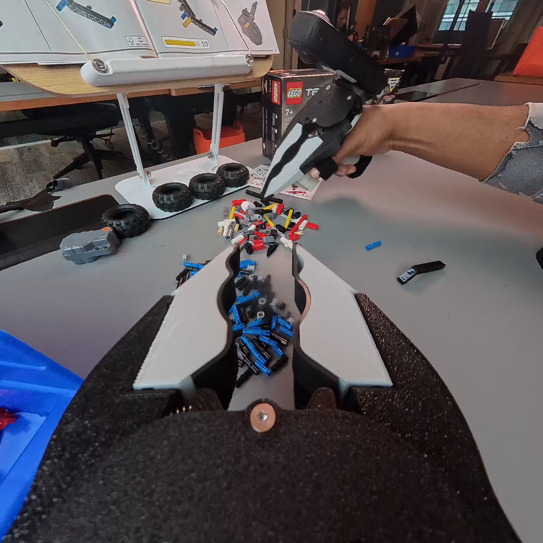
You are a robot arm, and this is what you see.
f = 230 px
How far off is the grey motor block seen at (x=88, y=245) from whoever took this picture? 26 cm.
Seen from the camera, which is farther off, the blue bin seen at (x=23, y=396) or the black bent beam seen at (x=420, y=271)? The black bent beam.
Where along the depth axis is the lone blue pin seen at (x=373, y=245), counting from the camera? 29 cm.
